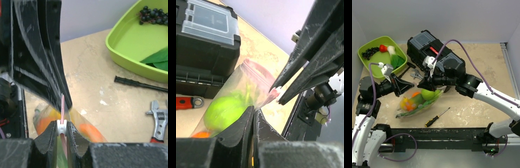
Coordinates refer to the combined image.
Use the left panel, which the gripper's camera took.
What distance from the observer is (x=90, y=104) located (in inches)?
19.45

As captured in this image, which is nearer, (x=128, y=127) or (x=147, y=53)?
(x=128, y=127)

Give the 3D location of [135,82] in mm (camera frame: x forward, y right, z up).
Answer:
(515, 164, 5)

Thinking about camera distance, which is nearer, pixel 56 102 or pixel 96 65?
pixel 56 102

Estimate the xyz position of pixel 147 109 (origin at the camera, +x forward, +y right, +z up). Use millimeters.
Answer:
(476, 187, -76)

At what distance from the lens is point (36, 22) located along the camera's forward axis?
5.63 inches

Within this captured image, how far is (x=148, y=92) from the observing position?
0.507 meters

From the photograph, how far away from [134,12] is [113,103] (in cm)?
40.9

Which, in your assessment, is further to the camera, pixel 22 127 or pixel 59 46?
pixel 22 127

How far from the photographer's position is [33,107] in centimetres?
49.7

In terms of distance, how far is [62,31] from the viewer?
64.7 centimetres

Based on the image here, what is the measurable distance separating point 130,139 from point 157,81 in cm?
21.1

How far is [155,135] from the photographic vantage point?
424mm

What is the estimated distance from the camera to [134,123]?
17.90 inches

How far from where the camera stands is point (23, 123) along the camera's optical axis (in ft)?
1.508

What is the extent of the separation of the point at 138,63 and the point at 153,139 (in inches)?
8.47

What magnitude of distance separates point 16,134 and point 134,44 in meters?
0.538
